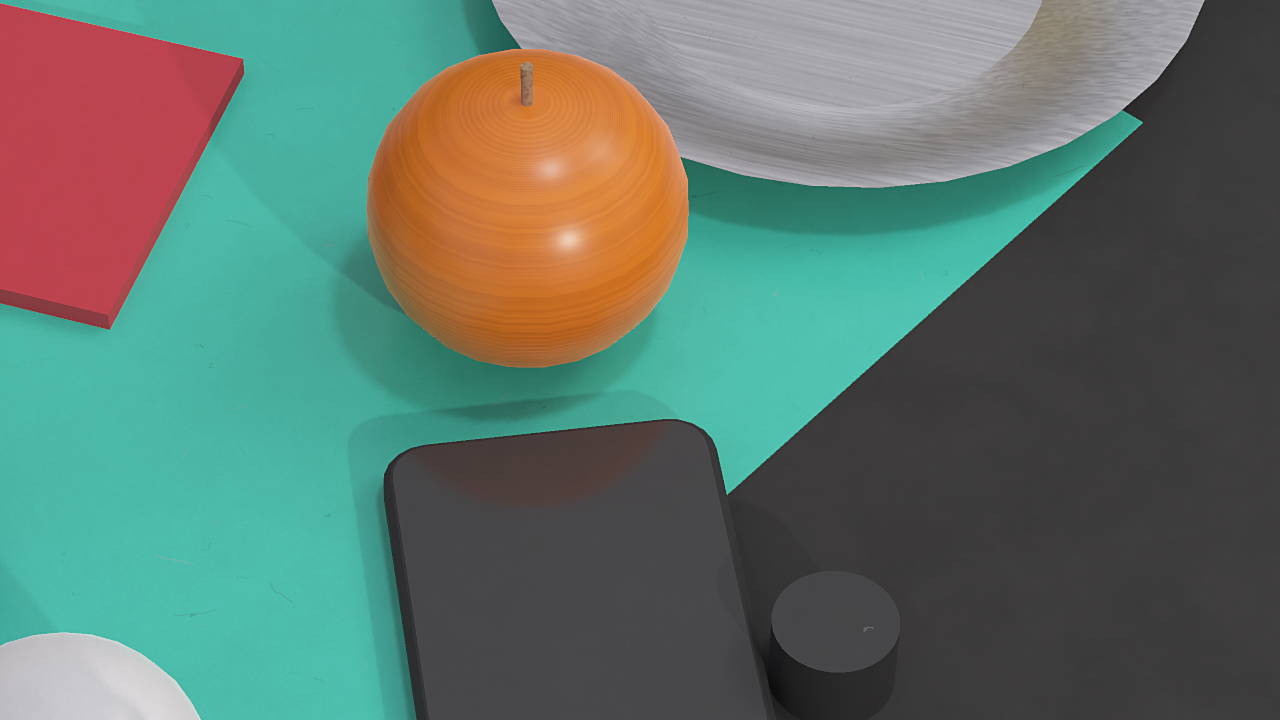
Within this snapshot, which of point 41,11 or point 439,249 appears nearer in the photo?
point 439,249

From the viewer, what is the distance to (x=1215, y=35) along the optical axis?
37.75 inches

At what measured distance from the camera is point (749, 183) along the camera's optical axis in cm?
92.5

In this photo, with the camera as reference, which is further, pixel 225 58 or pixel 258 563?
pixel 225 58

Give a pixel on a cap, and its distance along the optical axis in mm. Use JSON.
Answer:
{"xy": [833, 647], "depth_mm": 818}

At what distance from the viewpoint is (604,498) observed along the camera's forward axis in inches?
33.62

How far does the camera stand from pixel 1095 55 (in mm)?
936

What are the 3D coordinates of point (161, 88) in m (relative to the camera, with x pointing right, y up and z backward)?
(-0.107, 0.060, -0.935)

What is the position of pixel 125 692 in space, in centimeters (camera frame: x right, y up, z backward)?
(-9.3, -6.0, -76.3)

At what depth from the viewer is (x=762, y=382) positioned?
887 mm

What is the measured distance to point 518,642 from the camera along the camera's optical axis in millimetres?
829

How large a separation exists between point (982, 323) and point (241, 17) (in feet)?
0.617

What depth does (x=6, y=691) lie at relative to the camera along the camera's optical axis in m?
0.760

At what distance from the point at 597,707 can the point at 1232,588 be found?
13.4 cm

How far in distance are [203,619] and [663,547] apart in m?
0.093

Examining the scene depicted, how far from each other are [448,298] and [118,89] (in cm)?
12.2

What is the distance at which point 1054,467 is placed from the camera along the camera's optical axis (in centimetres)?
87.3

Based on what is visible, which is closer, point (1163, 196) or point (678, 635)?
point (678, 635)
